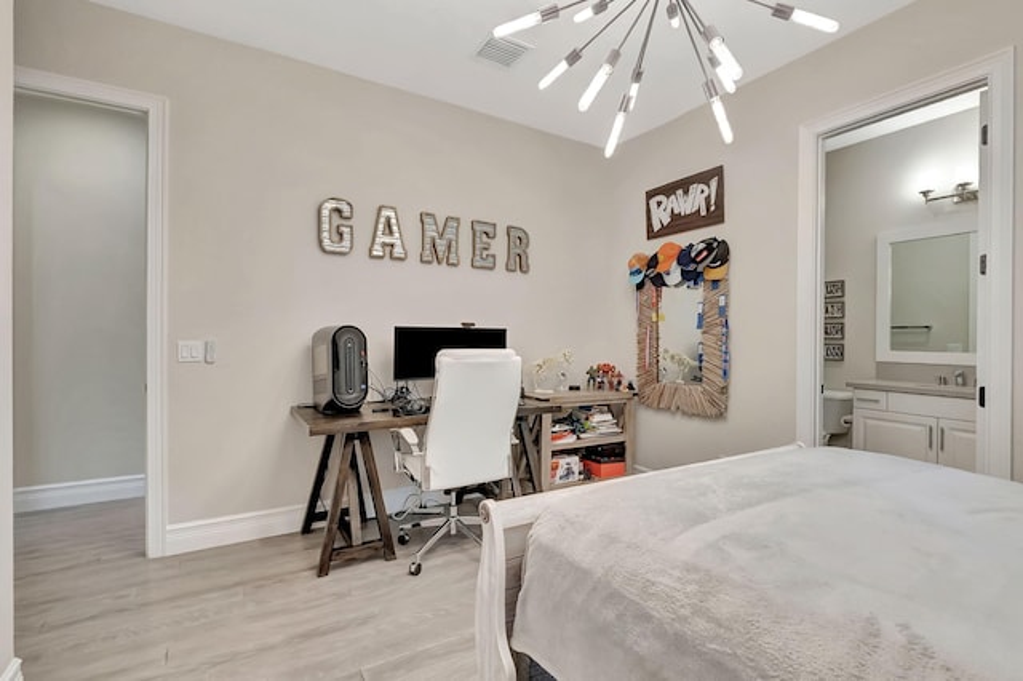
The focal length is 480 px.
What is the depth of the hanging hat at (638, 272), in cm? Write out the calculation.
Edges: (641, 252), (633, 286)
Actual size ≈ 27.5 cm
Size in the image = sqrt((641 - 633)^2 + (286 - 252)^2) = 35 px
Depth = focal length * actual size / size in the image = 480 * 27.5 / 35 = 377.1 cm
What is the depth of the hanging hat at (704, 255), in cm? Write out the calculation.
Edges: (708, 237), (697, 270)
Actual size ≈ 23.7 cm
Size in the image = sqrt((708 - 697)^2 + (270 - 237)^2) = 35 px
Depth = focal length * actual size / size in the image = 480 * 23.7 / 35 = 325.0 cm
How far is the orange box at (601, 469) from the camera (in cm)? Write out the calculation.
Edges: (583, 469), (625, 470)
Actual size ≈ 31.1 cm
Size in the image = sqrt((625 - 583)^2 + (470 - 469)^2) = 42 px
Depth = focal length * actual size / size in the image = 480 * 31.1 / 42 = 355.4 cm
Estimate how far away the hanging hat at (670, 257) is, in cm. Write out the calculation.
Edges: (673, 242), (660, 273)
Actual size ≈ 24.6 cm
Size in the image = sqrt((673 - 660)^2 + (273 - 242)^2) = 34 px
Depth = focal length * actual size / size in the image = 480 * 24.6 / 34 = 347.3 cm
